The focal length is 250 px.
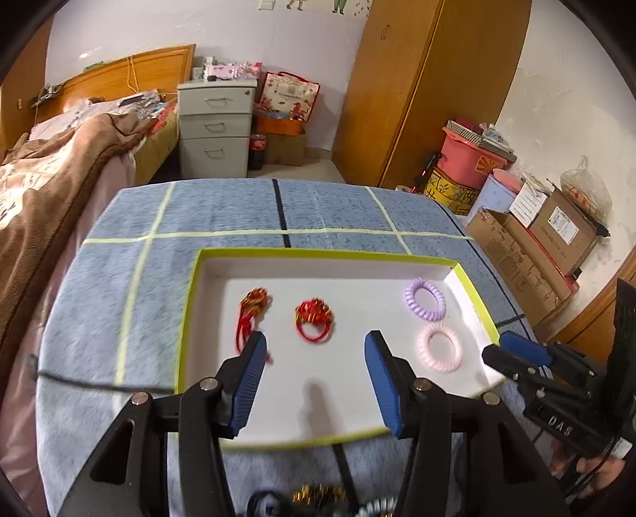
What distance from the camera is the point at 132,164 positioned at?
0.586m

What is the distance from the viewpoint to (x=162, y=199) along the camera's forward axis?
0.273m

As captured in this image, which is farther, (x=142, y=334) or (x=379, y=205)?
(x=379, y=205)

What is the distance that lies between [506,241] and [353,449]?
28.42 inches

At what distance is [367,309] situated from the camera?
22.1 centimetres

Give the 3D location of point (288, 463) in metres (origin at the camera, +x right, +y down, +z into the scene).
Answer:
(-0.017, 0.124, 0.124)

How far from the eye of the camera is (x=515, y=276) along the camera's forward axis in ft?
1.744

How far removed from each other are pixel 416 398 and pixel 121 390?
18.9 centimetres

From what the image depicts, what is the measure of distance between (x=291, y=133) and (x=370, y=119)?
0.518 meters

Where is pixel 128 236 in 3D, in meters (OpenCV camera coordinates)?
(-0.213, -0.042, 0.219)

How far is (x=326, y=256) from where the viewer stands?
22.1 centimetres

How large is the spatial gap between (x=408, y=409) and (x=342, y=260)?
170 millimetres

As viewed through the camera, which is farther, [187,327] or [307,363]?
[307,363]

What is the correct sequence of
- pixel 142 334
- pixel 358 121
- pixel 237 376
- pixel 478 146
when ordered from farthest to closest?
pixel 358 121
pixel 478 146
pixel 142 334
pixel 237 376

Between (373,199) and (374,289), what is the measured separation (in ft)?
0.608

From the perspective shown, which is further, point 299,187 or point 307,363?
point 299,187

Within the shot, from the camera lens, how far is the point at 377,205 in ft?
1.171

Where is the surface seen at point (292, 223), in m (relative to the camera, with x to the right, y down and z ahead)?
(-0.025, -0.059, 0.285)

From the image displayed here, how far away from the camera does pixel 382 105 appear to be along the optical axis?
94.0 centimetres

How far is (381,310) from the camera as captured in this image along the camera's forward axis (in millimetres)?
223

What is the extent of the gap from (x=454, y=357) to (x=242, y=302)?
204 millimetres

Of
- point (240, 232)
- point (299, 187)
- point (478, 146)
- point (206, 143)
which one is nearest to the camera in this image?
point (240, 232)

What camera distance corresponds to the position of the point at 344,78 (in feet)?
4.142
